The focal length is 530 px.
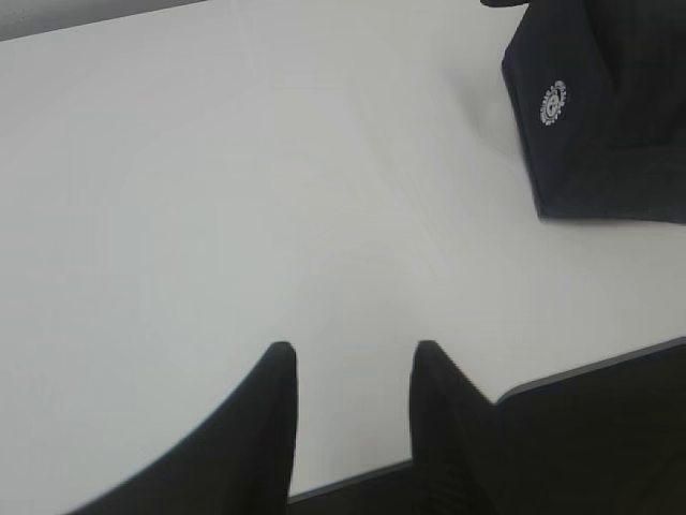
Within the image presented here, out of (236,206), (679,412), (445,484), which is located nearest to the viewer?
(445,484)

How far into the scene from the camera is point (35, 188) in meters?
0.510

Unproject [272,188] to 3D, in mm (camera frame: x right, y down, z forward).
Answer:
(-66, -49, 493)

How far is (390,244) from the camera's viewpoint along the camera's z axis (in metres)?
0.448

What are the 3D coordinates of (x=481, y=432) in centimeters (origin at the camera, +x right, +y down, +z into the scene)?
(2.1, 3.0, 8.2)

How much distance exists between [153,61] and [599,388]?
568 millimetres

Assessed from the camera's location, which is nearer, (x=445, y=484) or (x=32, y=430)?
(x=445, y=484)

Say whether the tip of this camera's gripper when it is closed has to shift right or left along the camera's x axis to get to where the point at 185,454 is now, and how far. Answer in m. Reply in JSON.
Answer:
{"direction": "left", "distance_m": 0.025}

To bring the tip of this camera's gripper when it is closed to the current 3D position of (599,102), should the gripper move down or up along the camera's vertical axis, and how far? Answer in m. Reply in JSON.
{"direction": "up", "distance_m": 0.129}

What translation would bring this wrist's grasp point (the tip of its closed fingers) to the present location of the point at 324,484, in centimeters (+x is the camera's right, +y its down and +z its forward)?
(-1.5, 12.0, 21.8)

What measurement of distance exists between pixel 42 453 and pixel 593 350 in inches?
15.30

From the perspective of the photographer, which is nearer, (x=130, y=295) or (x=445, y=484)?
(x=445, y=484)

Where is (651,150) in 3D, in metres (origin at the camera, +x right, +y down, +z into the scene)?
(0.217, -0.063, 0.375)

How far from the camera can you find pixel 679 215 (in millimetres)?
431

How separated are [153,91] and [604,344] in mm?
509

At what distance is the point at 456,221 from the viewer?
0.458 metres

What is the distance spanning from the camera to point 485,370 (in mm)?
377

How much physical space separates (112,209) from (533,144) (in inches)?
15.08

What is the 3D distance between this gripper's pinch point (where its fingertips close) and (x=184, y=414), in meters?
0.287

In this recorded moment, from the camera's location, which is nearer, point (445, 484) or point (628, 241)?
point (445, 484)

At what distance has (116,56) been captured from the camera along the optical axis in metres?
0.633

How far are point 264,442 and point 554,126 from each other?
0.404 m

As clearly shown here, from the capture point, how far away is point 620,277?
1.366 feet

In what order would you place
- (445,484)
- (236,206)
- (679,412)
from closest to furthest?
1. (445,484)
2. (679,412)
3. (236,206)

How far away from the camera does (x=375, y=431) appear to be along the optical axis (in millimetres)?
355

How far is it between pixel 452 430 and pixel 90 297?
41.4 centimetres

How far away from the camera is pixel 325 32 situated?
0.642m
